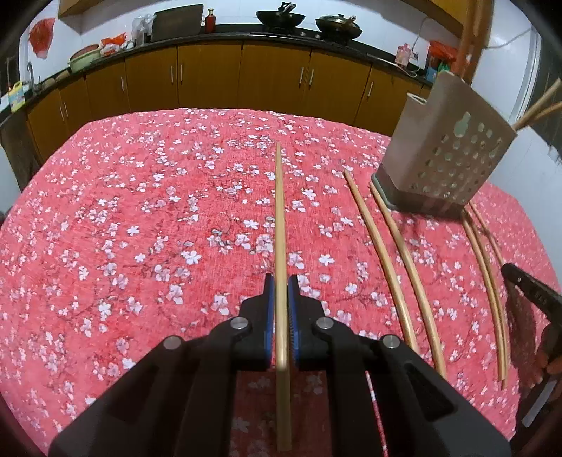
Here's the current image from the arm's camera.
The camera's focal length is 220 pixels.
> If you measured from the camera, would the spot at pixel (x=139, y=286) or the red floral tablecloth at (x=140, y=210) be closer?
the spot at pixel (x=139, y=286)
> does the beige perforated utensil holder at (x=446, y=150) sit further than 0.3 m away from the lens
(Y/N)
N
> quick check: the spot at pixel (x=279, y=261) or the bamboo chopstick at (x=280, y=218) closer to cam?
the spot at pixel (x=279, y=261)
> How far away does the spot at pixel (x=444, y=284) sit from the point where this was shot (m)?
0.143 m
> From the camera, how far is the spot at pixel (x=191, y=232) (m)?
0.144 m
